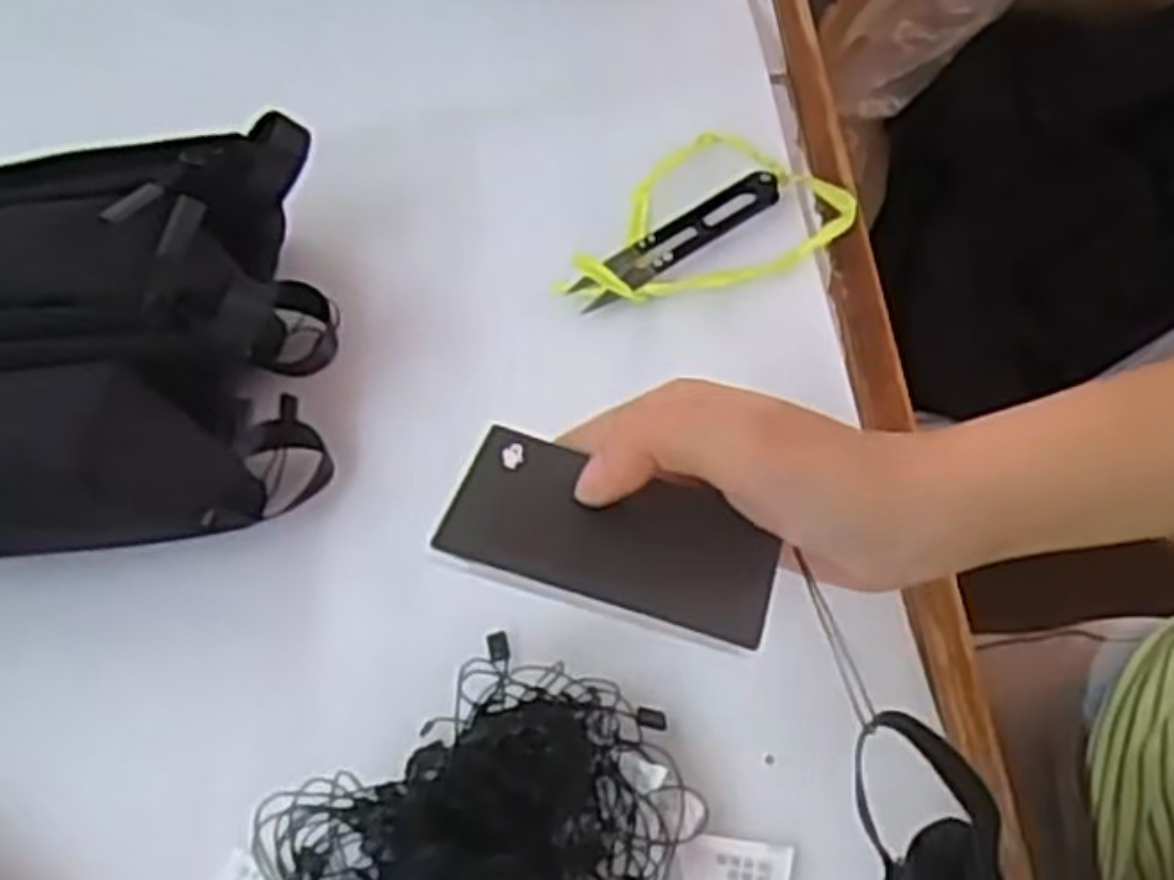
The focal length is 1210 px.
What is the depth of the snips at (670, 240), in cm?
52.7
